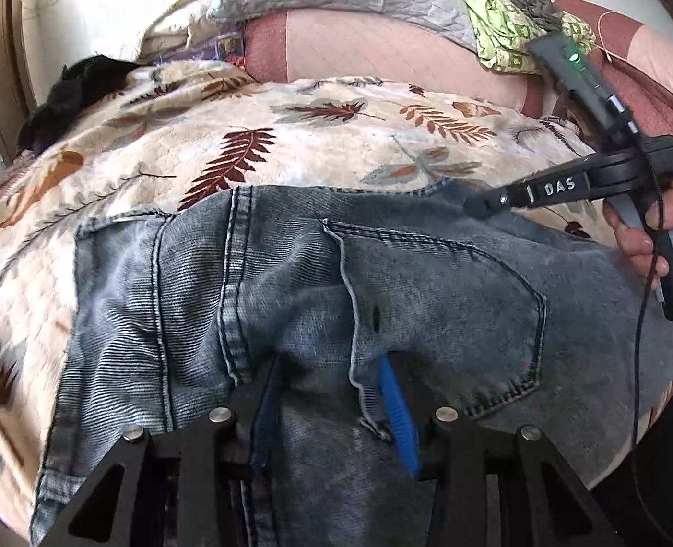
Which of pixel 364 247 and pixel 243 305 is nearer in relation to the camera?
pixel 243 305

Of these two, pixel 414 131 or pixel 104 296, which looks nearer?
pixel 104 296

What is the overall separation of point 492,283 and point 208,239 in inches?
5.75

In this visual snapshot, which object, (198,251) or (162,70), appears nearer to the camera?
(198,251)

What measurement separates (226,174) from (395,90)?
1.380ft

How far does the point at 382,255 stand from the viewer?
0.468 feet

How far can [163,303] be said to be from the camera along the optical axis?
0.112 meters

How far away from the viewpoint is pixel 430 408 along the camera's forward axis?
0.260 feet

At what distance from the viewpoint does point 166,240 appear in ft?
0.412

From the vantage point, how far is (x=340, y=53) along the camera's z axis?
510 mm

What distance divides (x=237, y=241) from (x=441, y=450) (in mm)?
119

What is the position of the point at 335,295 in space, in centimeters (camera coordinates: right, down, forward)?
(-0.1, 0.9, 12.5)

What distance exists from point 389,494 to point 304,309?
8.2cm

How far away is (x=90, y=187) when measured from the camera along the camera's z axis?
0.225 metres

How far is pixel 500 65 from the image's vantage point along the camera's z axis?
1.571 ft

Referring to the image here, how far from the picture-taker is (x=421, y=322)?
0.126 m

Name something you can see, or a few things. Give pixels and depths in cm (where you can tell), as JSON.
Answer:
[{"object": "green patterned cloth", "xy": [507, 25]}, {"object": "black garment", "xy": [74, 93]}, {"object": "pink bolster", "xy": [377, 50], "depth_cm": 51.0}, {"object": "back pocket", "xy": [443, 315], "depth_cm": 12.9}, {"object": "cream quilt", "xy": [330, 147], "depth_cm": 29.8}]

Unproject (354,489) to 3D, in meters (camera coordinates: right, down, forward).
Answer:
(0.007, 0.076, 0.083)
